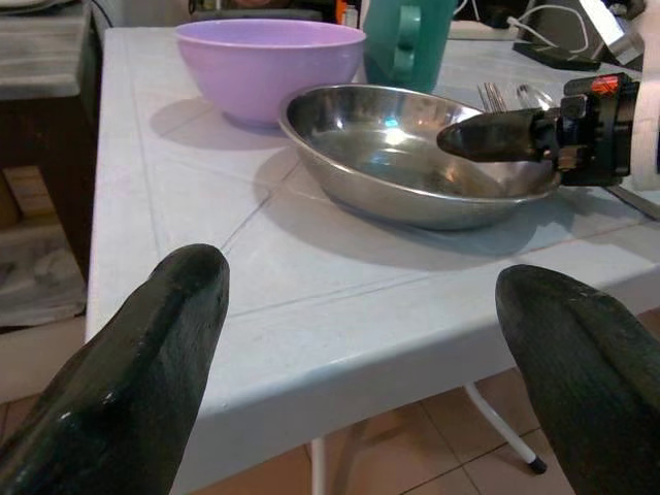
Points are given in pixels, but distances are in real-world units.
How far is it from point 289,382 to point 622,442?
0.10m

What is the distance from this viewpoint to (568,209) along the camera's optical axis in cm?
24.5

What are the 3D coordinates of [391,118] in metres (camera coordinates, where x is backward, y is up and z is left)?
(-0.307, 0.093, -0.042)

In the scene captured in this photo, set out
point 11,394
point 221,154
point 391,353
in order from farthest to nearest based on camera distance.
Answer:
point 11,394 → point 221,154 → point 391,353

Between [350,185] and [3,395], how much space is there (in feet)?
3.41

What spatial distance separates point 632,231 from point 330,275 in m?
0.17

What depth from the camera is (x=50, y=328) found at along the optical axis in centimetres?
83.1

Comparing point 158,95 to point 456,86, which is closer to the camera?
point 158,95

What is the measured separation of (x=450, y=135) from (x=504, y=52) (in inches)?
21.90

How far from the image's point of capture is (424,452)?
868 millimetres

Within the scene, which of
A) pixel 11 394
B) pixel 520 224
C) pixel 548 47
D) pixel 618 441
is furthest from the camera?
pixel 11 394

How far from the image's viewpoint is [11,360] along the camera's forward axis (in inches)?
33.19

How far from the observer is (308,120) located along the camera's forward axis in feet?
0.93

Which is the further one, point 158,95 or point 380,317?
point 158,95

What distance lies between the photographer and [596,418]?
0.213ft

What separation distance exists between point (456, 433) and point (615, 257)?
2.656ft

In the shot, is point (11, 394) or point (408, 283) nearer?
point (408, 283)

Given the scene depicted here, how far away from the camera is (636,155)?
0.21 m

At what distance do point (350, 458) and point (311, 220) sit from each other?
2.542ft

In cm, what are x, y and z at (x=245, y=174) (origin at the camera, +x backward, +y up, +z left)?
(-25.8, 4.3, 5.4)

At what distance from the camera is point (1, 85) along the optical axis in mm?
404

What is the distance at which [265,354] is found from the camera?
14.7 centimetres

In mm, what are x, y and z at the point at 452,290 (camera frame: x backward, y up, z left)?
(-186, -20, -52)
